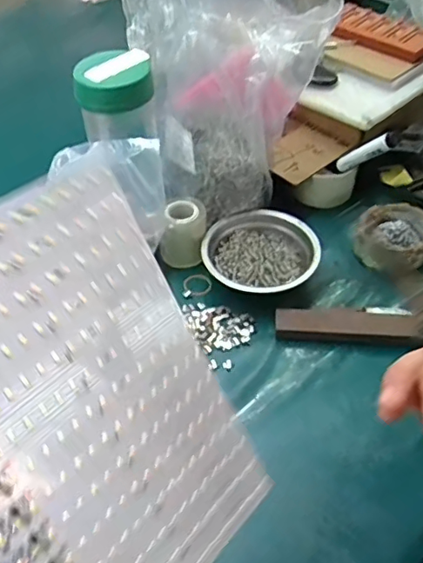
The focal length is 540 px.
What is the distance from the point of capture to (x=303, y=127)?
78.0 cm

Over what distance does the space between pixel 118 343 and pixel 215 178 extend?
38.9 cm

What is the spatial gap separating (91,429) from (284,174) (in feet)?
1.672

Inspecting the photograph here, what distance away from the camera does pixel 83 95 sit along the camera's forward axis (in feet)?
1.879

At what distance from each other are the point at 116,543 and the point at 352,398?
328 millimetres

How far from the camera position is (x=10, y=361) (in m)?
0.244

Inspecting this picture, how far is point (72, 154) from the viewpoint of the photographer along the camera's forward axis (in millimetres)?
674

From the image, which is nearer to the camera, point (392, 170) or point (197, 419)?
point (197, 419)

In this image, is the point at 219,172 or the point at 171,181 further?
the point at 171,181

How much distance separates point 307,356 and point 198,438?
0.892ft

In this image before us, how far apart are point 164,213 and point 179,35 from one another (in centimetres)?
18.0

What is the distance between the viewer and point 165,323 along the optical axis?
313 mm

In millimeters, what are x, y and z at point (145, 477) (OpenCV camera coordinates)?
(-36, 109, 290)

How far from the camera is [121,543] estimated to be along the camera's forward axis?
27.4 cm

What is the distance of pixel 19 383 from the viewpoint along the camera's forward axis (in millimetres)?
246

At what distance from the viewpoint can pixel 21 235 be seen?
258 millimetres

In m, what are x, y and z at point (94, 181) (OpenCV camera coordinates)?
(-0.063, -0.053, 0.289)

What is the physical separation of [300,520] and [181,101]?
45.4cm

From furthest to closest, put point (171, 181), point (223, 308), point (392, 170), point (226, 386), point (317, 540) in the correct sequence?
point (392, 170) → point (171, 181) → point (223, 308) → point (226, 386) → point (317, 540)

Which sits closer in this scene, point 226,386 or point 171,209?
point 226,386

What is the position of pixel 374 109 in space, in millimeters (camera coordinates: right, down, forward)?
(201, -212, 717)

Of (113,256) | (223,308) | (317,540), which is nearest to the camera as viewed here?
(113,256)

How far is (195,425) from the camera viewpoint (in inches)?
12.57
